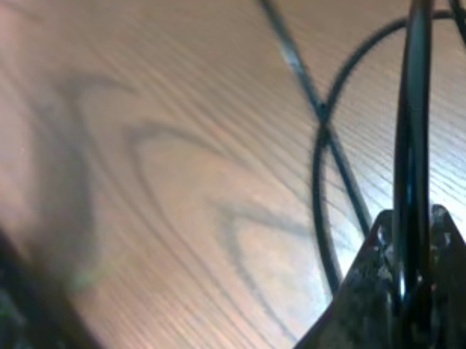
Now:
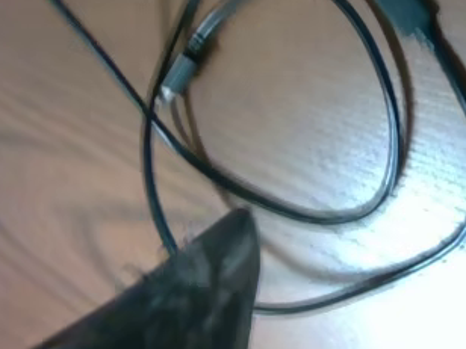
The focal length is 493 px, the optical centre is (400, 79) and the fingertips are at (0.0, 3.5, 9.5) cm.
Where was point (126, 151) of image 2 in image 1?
[283, 172]
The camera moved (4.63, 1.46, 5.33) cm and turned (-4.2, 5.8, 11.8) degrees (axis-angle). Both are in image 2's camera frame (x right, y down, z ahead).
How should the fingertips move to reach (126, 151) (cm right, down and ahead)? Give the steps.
In image 1: (283, 172)
Lens distortion: small
With the camera's turn undone = (283, 172) rotated by (4.2, -5.8, -11.8) degrees = (249, 165)
Parallax in x = 249 − 126 = 123 px
Pixels from centre = 249 − 400 = -151 px
Depth = (focal length × move right − pixels from centre × move ahead) ÷ parallax = (493 × 4.63 − (-151) × 5.33) ÷ 123 = (2282.59 − (-804.83)) ÷ 123 = 3087.42 ÷ 123 = 25.1 cm
Right of the camera ≈ -14.2 cm
Down from the camera ≈ 3.7 cm
Offset = (right, down, depth) − fingertips = (-14.2, 3.7, 25.1) − (0.0, 3.5, 9.5) = (-14.2, 0.2, 15.6) cm
Between the fingers? no
